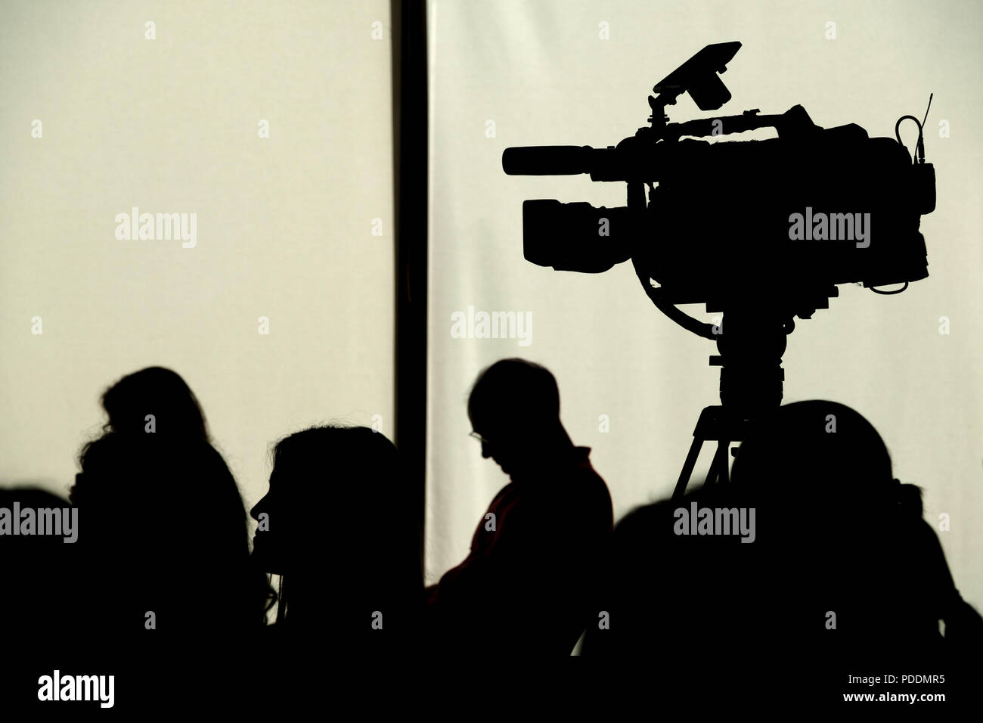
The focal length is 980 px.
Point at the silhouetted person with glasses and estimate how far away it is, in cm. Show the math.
Pixel: (525, 527)
Edges: (513, 654), (540, 368)
Size in pixels = √((540 - 513)² + (654 - 368)²) = 287 px
Actual size ≈ 54.0 cm
Depth = focal length · actual size / size in pixels = 980 · 54.0 / 287 = 184.4 cm
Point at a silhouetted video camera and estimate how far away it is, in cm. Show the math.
Pixel: (737, 228)
Edges: (525, 215), (922, 239)
Size in pixels = √((922 - 525)² + (239 - 215)²) = 398 px
Actual size ≈ 64.5 cm
Depth = focal length · actual size / size in pixels = 980 · 64.5 / 398 = 158.8 cm
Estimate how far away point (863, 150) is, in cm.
155.5
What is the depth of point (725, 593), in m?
1.700
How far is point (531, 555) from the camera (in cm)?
181.1
